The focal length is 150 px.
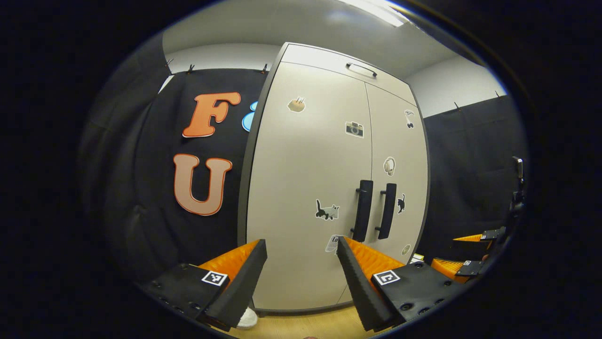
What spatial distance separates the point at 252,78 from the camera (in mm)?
748

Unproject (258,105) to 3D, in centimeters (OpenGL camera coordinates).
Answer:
(-8.9, 15.8, -28.2)

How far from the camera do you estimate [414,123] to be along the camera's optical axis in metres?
0.381

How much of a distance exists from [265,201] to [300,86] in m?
0.306

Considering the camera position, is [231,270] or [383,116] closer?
[231,270]

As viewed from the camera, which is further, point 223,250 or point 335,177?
point 223,250

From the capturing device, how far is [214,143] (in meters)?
0.629

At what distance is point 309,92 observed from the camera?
313 mm

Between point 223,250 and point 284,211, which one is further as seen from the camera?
point 223,250

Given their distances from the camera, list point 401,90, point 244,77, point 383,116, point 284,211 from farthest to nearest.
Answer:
point 244,77, point 401,90, point 383,116, point 284,211

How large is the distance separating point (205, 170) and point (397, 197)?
0.756m

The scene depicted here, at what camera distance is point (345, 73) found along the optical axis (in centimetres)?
35.2

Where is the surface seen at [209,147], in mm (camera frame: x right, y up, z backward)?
(-435, 130, -619)

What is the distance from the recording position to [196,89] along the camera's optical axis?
0.628m

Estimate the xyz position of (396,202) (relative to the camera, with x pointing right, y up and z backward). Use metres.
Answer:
(0.251, -0.091, -0.327)

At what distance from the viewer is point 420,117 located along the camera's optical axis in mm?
396

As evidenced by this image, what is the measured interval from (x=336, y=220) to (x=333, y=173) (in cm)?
11.0

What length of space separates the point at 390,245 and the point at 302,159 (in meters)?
0.356

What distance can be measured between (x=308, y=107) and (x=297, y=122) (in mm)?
53

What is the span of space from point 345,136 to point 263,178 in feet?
0.669

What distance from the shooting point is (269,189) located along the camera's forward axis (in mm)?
270

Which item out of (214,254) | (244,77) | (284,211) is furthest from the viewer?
(244,77)

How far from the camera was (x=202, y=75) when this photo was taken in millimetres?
652
